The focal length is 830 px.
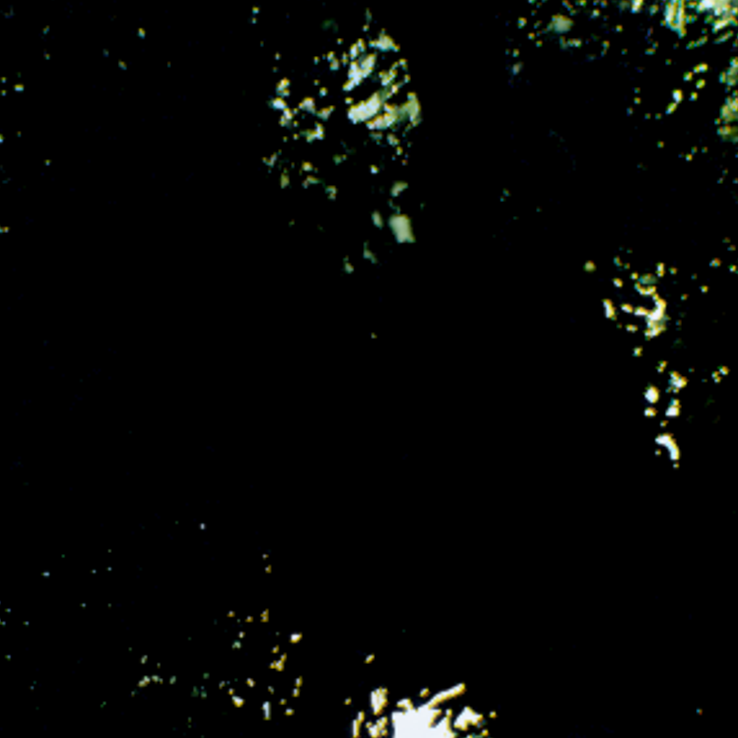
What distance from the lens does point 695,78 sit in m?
20.3

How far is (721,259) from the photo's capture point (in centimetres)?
2097

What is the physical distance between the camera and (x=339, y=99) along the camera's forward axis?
1197cm

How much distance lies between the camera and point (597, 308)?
11.0m

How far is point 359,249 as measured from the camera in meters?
14.1

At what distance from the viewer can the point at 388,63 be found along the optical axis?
1078 cm
